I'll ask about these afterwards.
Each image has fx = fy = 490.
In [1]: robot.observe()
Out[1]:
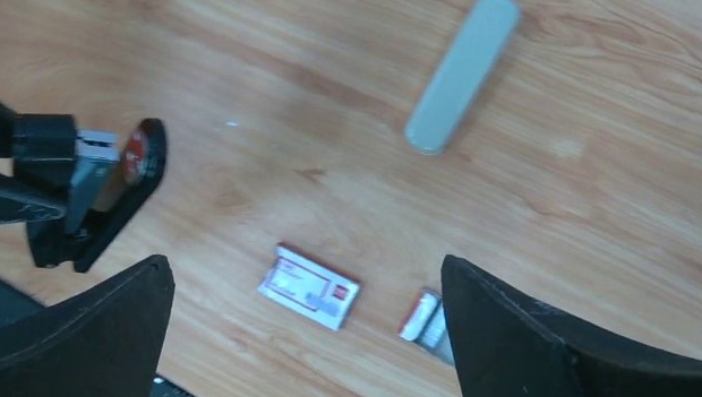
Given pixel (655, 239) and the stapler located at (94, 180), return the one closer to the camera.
stapler located at (94, 180)
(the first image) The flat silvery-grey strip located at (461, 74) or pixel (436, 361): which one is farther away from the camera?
pixel (436, 361)
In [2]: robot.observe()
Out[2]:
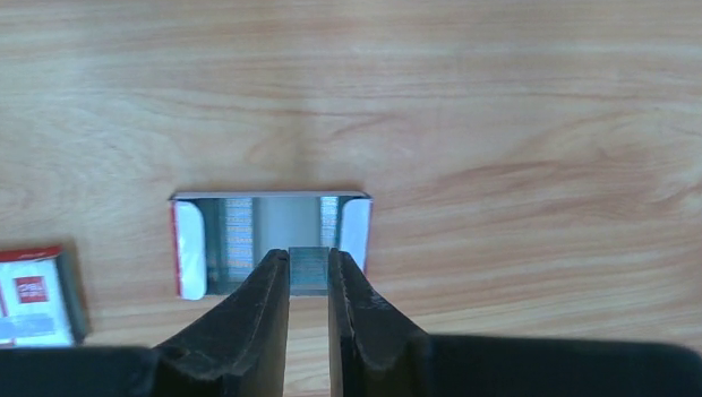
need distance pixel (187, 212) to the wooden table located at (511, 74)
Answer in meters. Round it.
0.12
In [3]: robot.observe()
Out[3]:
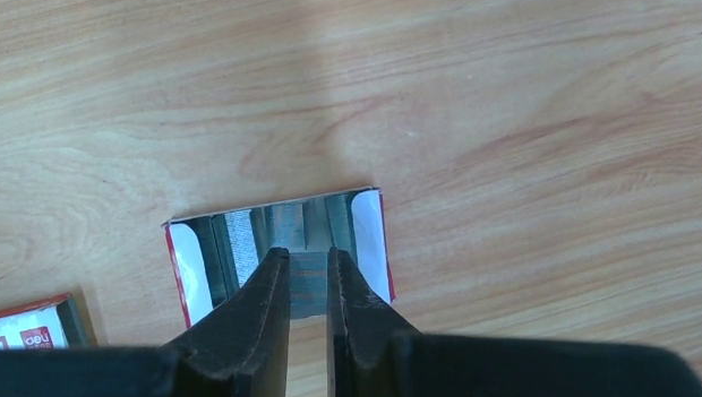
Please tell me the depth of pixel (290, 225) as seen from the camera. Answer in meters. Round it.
0.15
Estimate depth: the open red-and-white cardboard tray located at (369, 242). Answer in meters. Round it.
0.15
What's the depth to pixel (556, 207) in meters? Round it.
0.17
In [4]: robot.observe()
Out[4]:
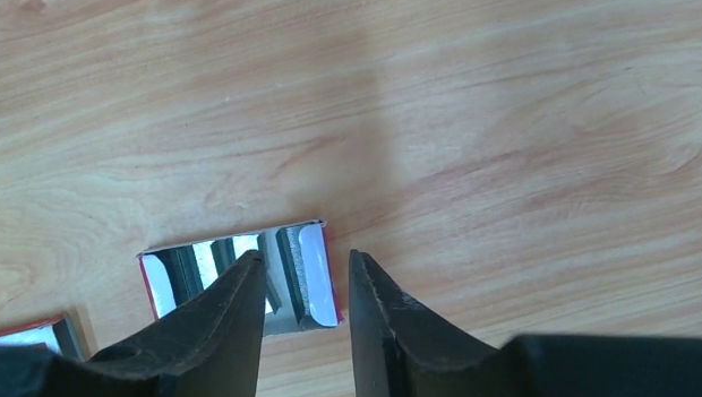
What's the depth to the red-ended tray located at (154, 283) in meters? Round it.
0.17
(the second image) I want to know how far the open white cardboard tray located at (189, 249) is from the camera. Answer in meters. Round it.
0.16
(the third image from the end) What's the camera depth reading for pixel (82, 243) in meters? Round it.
0.17
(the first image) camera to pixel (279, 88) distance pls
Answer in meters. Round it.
0.37
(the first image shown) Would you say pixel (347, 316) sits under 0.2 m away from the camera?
No
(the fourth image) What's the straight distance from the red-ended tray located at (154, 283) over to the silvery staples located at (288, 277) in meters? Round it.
0.05
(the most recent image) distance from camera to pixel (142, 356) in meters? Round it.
0.07
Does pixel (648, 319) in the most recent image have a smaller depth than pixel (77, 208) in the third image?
No
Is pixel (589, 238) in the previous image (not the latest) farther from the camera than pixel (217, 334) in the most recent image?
Yes
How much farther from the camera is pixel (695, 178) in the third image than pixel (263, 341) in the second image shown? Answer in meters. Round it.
0.09
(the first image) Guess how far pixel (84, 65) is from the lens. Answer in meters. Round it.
0.39
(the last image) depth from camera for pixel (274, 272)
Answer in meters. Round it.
0.17
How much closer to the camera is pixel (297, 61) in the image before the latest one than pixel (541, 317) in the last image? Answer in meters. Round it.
0.03
